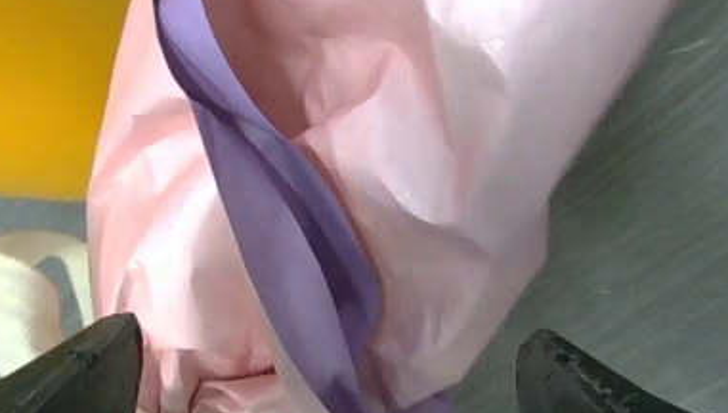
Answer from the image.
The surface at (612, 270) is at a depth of 269 mm.
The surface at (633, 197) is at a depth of 266 mm.
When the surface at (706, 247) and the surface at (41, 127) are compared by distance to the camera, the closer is the surface at (706, 247).
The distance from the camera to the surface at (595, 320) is 272 mm.
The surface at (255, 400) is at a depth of 167 mm.
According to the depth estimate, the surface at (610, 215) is 270 mm from the camera.
